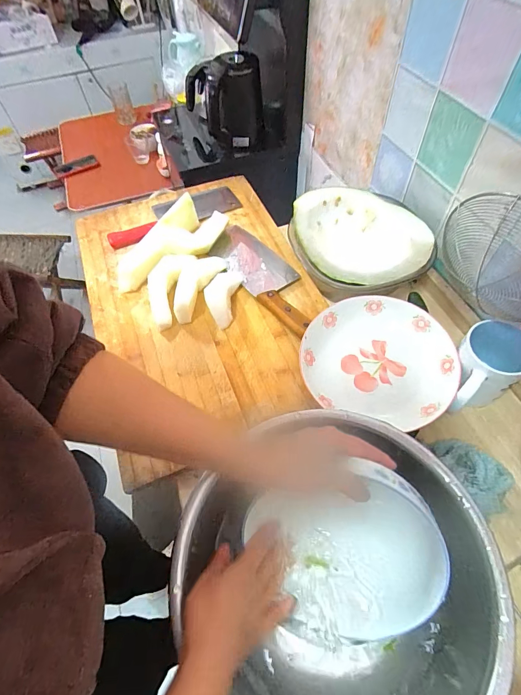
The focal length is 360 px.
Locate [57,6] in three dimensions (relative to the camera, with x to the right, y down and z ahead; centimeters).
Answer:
(-111.1, -186.5, 195.2)

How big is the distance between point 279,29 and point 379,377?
2.655 feet

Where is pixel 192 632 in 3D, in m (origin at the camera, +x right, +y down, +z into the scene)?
(-0.050, 0.210, 0.263)

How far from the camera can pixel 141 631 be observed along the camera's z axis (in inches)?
30.27

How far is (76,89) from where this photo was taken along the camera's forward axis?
1689 mm

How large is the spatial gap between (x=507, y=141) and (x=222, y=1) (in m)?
0.731

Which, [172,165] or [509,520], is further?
[172,165]

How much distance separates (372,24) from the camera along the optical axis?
0.566 meters

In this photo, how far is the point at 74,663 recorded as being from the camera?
0.514 ft

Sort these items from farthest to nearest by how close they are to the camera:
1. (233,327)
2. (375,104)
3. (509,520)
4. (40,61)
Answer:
(40,61), (375,104), (233,327), (509,520)

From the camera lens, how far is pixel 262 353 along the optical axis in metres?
0.522

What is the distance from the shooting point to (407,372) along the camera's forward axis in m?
0.477

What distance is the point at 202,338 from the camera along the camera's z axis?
0.547 meters

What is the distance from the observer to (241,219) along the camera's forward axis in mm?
685

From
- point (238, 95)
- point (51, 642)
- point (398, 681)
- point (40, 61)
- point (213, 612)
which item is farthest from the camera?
point (40, 61)

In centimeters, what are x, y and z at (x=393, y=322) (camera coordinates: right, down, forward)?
(19.0, -3.6, 50.7)

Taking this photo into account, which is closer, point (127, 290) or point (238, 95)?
point (127, 290)

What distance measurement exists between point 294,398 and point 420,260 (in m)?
0.282

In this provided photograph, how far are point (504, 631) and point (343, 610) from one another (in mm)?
137

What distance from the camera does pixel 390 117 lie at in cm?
59.5

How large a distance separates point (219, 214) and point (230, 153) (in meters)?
0.384

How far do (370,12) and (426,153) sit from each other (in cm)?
25.6

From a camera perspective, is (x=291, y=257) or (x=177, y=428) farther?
(x=291, y=257)
